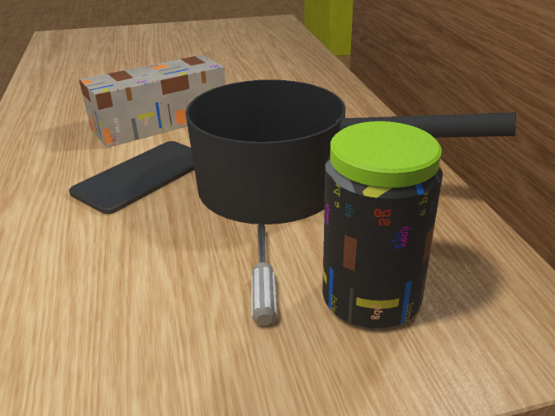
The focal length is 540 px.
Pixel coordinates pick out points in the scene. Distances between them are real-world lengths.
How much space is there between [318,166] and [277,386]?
23.3 cm

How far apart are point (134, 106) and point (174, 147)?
7.8 centimetres

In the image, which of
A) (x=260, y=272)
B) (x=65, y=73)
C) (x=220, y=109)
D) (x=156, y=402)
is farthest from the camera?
(x=65, y=73)

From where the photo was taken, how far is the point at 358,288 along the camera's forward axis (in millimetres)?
412

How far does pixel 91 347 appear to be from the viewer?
1.417 feet

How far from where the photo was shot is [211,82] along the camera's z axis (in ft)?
2.489

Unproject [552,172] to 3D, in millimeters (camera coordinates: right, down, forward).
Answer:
(364, -48, 700)

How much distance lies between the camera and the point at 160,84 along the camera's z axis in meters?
0.720

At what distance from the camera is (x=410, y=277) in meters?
0.407

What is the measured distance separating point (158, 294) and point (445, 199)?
32.5 centimetres

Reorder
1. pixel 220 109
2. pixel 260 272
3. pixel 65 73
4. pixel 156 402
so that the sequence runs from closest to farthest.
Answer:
pixel 156 402
pixel 260 272
pixel 220 109
pixel 65 73

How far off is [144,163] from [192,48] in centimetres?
48.3

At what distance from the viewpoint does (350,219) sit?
1.257 ft

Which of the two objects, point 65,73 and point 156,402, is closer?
point 156,402

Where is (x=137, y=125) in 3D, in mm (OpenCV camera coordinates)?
(-184, -109, 728)

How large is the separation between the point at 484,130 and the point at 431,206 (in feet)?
0.503

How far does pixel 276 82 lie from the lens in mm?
650

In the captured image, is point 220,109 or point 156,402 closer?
point 156,402

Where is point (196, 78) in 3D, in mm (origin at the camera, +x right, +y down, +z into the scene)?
(-109, -176, 745)

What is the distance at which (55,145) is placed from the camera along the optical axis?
0.729m

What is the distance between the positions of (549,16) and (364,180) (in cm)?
46.7

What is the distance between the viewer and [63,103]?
84.9cm
